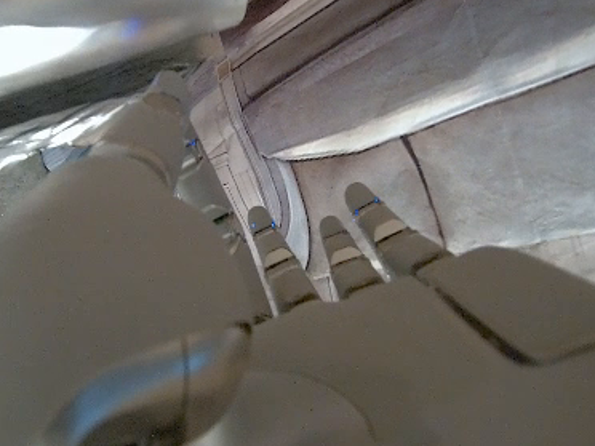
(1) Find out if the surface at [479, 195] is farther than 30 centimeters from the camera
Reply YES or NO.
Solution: YES.
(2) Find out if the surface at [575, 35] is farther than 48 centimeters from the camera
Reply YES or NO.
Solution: NO.
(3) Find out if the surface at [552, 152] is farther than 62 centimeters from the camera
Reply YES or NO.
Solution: NO.
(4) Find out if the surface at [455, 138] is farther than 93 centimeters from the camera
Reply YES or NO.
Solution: NO.
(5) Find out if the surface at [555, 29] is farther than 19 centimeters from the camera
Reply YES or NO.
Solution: YES.
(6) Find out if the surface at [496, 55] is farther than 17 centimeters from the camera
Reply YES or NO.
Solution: YES.
